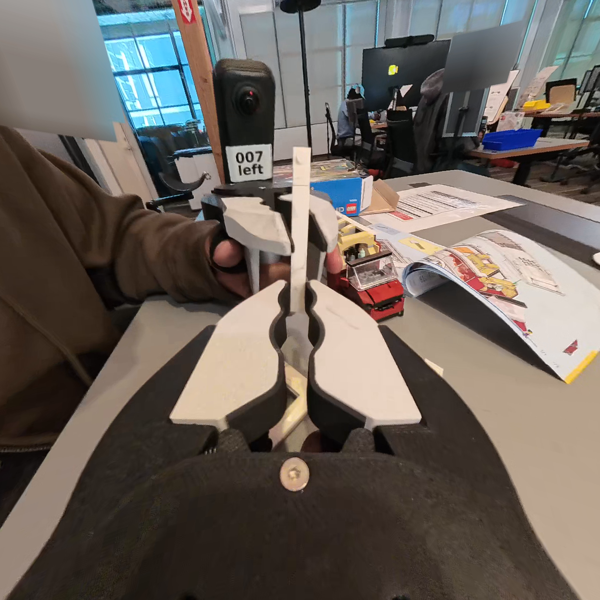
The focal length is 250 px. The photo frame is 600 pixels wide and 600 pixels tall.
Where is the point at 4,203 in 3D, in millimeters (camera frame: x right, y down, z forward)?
(-253, -83, 216)

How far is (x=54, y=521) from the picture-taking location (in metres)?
0.15

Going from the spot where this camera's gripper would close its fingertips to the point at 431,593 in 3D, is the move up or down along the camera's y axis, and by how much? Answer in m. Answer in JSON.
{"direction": "down", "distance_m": 0.051}

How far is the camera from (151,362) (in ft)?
0.83

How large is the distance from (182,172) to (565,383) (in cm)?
417.2

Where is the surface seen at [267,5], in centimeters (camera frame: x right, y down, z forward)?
(-59.6, -533.2, 455.3)

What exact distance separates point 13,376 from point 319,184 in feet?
1.57

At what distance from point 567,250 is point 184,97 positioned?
6.19 metres

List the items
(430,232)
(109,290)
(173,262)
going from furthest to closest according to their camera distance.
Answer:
(430,232) > (109,290) > (173,262)

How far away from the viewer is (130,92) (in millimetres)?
4445

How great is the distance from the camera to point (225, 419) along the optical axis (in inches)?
2.50

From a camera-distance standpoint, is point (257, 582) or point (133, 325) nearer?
point (257, 582)

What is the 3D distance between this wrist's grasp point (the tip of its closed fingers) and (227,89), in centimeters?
15.5

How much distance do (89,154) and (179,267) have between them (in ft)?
10.74

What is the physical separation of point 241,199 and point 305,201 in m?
0.07

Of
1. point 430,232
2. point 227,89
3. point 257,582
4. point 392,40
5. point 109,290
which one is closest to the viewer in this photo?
point 257,582

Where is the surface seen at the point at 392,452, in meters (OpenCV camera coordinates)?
(0.021, 0.035, 0.057)

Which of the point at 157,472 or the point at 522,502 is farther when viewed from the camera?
the point at 522,502

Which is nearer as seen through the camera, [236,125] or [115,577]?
[115,577]

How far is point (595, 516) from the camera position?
0.433 ft

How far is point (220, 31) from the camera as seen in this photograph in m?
4.33

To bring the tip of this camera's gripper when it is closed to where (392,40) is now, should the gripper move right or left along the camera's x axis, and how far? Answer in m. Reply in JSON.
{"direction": "right", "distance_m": 1.548}

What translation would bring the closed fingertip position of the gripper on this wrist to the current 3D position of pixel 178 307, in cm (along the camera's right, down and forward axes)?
(-15.7, 1.8, 18.2)

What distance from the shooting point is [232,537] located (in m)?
0.04

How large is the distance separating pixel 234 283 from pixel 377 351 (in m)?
0.19

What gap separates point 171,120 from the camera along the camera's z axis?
179.47 inches

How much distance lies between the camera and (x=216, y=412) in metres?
0.07
